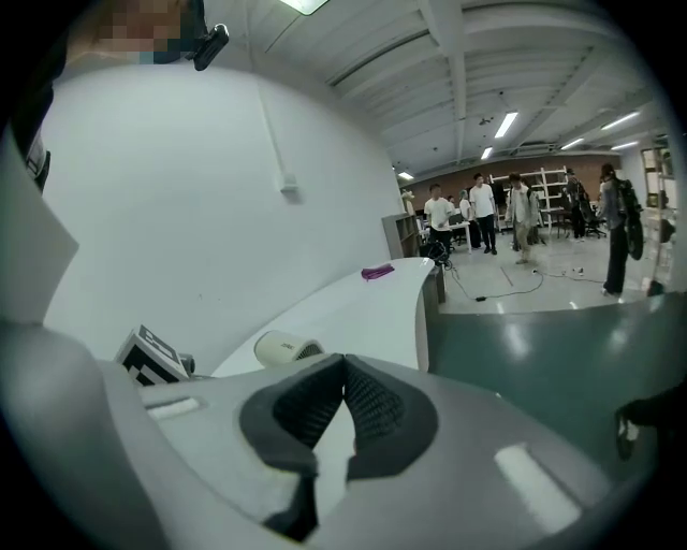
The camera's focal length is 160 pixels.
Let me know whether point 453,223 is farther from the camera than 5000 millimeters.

No

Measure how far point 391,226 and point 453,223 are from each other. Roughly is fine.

About 316 centimeters.

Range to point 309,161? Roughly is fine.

The depth is 88 centimeters.

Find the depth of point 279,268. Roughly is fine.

Approximately 71 centimeters.

